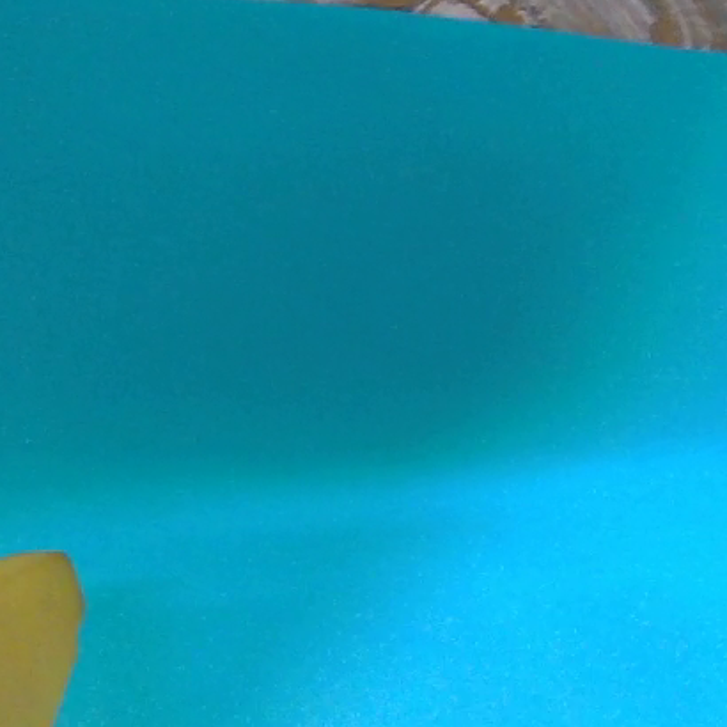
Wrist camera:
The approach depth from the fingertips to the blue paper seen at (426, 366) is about 4.8cm.
